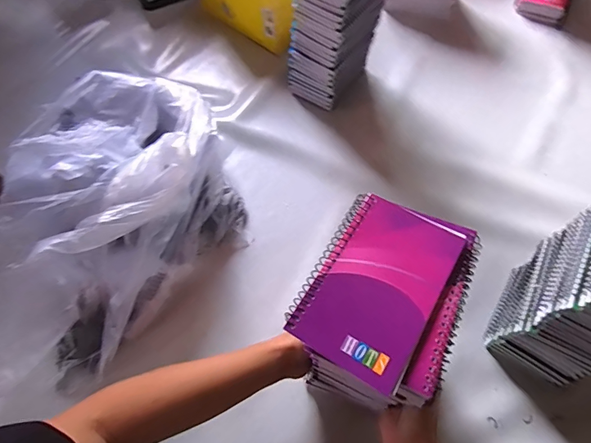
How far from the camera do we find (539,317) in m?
0.438

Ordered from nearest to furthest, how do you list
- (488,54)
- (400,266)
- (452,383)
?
1. (400,266)
2. (452,383)
3. (488,54)

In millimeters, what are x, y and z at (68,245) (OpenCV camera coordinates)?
(-246, 26, 433)

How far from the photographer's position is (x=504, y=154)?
689 millimetres

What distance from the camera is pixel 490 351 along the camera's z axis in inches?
21.77

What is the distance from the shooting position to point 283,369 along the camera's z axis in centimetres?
43.7

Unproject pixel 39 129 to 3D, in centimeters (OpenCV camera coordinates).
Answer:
(-36.4, -13.1, 56.4)

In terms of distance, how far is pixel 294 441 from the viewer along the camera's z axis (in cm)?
49.0

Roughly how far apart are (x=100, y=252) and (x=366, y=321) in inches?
14.62

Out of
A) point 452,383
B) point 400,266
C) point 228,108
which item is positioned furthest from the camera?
point 228,108

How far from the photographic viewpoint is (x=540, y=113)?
726 millimetres

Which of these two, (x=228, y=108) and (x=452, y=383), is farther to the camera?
(x=228, y=108)

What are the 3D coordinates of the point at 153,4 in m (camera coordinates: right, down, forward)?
(-0.293, -0.448, 0.831)

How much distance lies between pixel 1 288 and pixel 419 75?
0.739m

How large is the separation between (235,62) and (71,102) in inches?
12.69

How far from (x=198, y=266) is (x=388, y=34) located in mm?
595

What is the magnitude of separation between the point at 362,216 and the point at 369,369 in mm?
116

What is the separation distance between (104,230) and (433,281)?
0.357 metres

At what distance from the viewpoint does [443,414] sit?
52.7cm

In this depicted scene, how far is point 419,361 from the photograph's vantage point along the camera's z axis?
0.908ft

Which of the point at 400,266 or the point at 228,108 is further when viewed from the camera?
the point at 228,108

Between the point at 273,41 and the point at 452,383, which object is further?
the point at 273,41

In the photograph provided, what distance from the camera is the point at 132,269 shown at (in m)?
0.497
